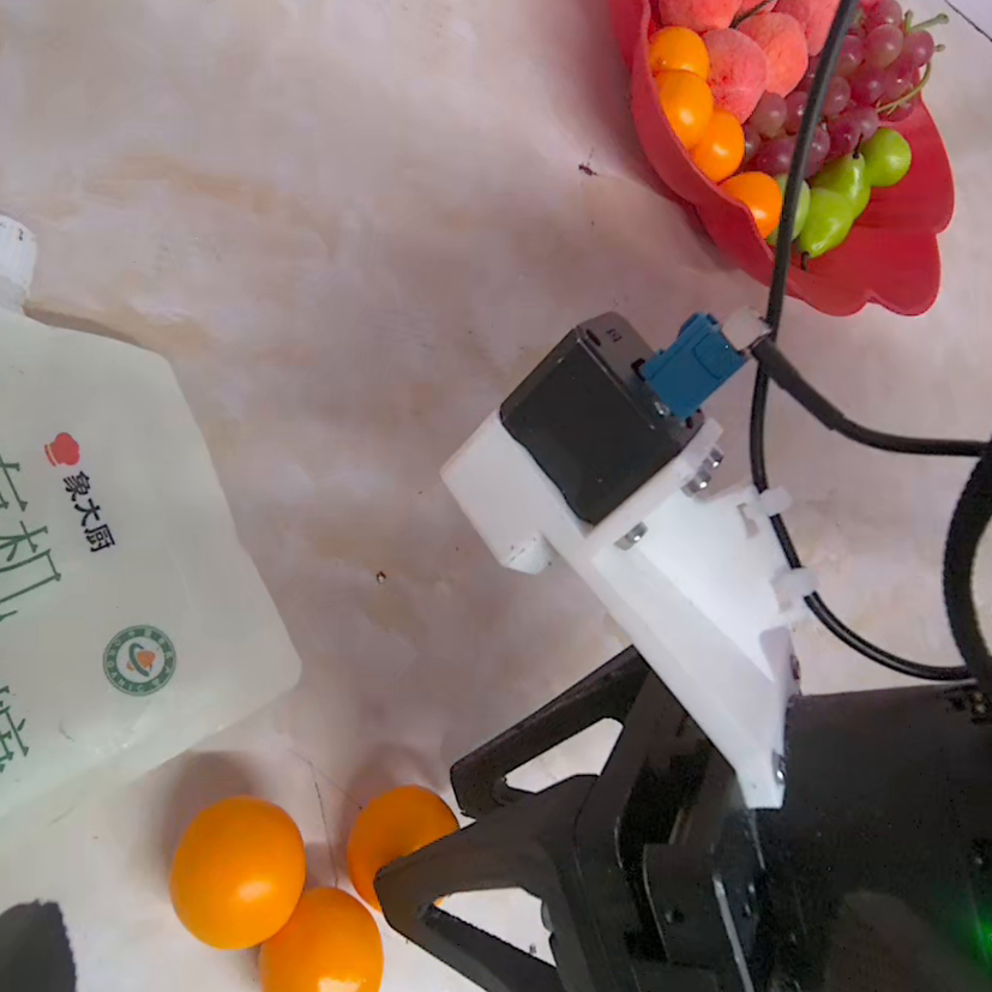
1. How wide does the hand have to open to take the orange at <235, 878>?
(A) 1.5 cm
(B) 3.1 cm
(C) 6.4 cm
B
